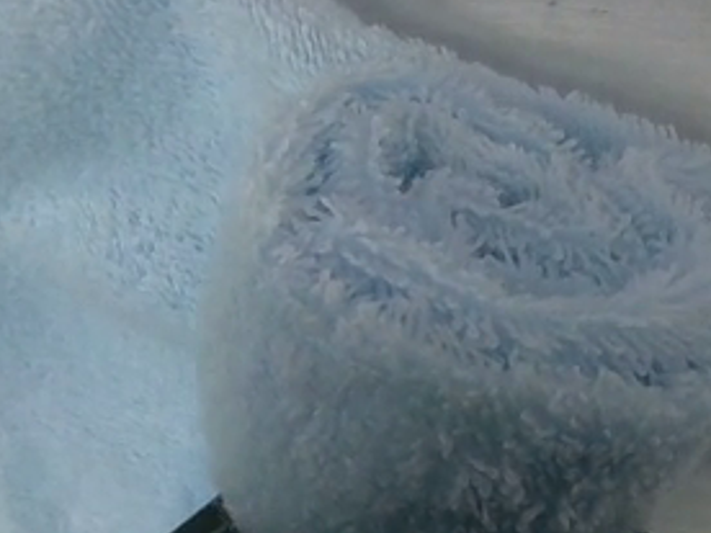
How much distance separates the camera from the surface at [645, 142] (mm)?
124 millimeters.
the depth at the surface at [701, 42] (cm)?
That's 13.7 centimeters.
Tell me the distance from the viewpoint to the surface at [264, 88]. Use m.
The depth is 0.137 meters.
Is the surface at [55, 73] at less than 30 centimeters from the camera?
Yep
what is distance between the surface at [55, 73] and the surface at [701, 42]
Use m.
Close to 0.084 meters.
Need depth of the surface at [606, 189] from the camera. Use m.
That's 0.112 meters.
